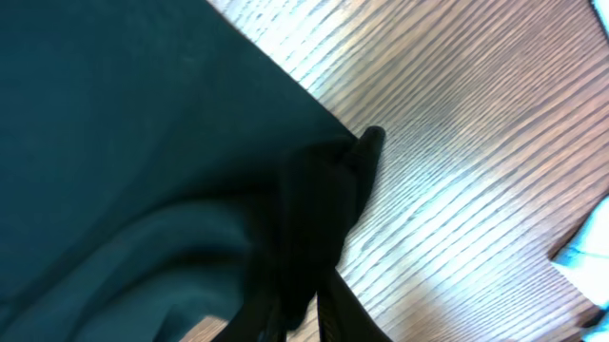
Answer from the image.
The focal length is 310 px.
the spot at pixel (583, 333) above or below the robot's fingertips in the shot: below
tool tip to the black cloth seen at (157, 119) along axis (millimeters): 163
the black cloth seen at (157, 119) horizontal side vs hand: left
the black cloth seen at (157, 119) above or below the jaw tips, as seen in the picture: above
